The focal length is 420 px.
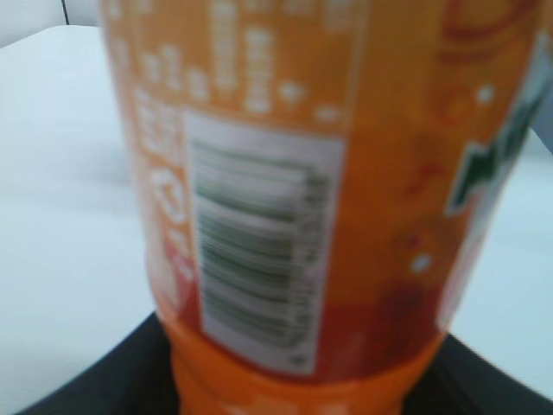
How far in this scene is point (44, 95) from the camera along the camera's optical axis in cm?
38.1

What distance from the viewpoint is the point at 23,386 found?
0.597 feet

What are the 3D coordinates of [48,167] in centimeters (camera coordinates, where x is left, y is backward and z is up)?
(16.3, -30.2, 2.0)

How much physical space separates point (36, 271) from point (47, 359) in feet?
0.19

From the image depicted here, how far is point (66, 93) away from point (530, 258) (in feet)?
1.28

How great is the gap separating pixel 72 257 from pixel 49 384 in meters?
0.08

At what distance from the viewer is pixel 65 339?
20.1 cm

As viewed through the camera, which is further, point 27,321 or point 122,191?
point 122,191

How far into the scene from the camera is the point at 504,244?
0.26m

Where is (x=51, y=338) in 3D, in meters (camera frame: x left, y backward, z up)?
(0.107, -0.201, -0.067)

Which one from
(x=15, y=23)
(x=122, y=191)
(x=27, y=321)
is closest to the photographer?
(x=27, y=321)

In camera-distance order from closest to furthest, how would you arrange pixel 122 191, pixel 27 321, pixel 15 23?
pixel 27 321 < pixel 122 191 < pixel 15 23

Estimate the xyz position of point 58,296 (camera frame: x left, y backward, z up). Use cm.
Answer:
(11.4, -22.0, -5.2)

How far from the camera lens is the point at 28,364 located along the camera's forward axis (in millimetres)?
190

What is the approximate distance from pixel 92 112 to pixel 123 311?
0.21m

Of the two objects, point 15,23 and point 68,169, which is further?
point 15,23

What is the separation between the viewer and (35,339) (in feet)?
0.66

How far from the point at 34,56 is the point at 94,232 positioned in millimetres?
286

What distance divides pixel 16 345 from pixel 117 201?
0.356 feet

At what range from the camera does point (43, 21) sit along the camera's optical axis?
56.4 cm

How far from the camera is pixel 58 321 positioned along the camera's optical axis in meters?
0.21

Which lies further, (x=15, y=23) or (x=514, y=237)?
(x=15, y=23)

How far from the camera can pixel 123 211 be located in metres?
0.28
